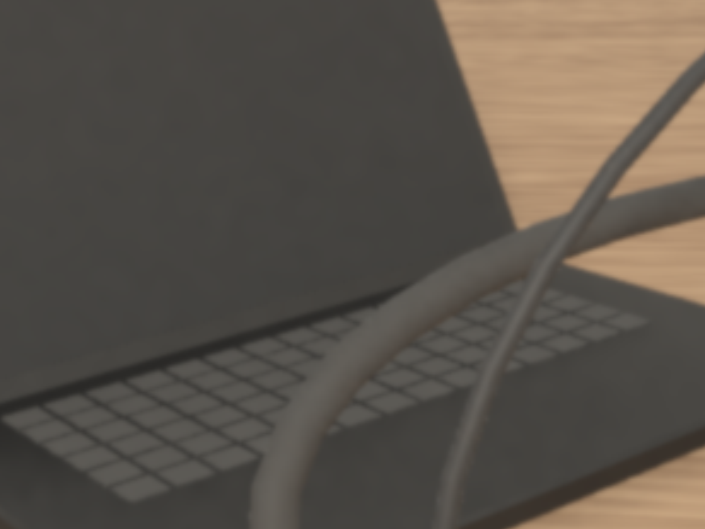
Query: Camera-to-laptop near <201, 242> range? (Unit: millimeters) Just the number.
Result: 768
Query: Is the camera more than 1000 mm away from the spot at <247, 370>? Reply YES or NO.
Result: NO.
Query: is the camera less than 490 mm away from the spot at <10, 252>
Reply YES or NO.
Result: NO.
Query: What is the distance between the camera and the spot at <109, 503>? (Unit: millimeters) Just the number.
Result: 599
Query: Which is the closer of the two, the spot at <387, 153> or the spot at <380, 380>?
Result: spot at <380, 380>
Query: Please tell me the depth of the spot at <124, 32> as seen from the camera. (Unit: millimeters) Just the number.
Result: 777
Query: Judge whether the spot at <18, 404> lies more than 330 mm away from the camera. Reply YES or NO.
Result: YES.
